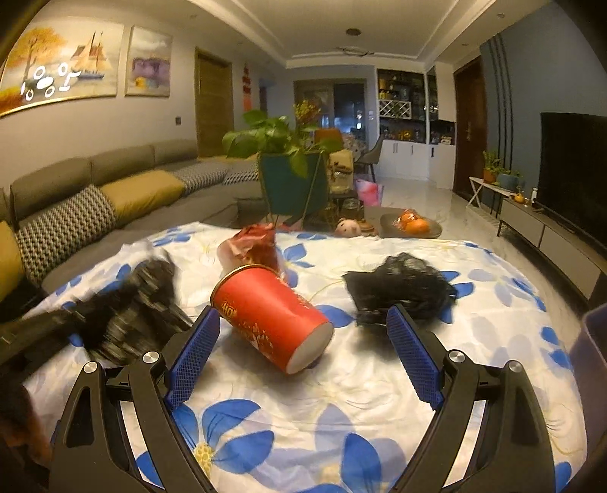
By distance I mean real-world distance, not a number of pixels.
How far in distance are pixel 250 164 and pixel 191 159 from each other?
65.3cm

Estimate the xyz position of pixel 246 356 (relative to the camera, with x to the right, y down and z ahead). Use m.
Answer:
(-0.048, 0.091, 0.181)

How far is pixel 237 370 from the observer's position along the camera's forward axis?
16.8 centimetres

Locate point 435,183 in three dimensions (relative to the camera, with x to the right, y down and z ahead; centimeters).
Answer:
(249.6, -123.0, 378.3)

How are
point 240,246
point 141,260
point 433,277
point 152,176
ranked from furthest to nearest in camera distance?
point 152,176
point 141,260
point 240,246
point 433,277

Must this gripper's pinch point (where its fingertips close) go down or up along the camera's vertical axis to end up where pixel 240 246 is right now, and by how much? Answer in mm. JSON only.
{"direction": "up", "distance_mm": 39}

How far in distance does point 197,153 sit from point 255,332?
248.3 centimetres

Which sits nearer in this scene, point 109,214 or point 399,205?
point 109,214

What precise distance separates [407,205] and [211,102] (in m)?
2.871

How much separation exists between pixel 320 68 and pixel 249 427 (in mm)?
5359

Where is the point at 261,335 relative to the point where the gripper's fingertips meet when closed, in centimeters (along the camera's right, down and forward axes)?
(-3.0, 2.4, 2.5)

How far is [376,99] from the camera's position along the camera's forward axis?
152.08 inches

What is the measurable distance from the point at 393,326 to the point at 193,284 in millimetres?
246

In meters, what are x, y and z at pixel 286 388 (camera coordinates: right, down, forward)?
(-0.012, 0.105, 0.154)

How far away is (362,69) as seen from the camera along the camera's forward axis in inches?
142.20

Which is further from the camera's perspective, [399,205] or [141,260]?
[399,205]

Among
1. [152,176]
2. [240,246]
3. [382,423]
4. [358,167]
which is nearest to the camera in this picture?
[382,423]

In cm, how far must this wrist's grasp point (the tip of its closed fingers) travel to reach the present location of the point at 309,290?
14.1

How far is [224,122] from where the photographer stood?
2.881 metres

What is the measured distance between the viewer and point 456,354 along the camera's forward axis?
66 mm

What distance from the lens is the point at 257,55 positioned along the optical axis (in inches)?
115.20

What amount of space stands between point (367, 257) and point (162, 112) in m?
2.436

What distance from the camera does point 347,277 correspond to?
218 mm

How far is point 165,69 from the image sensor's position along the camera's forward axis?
152.7 centimetres

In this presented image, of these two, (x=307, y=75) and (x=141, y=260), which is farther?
(x=307, y=75)

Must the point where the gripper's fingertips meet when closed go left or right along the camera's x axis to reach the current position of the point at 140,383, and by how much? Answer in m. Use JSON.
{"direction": "left", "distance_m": 0.054}

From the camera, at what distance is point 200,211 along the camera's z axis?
123.6 cm
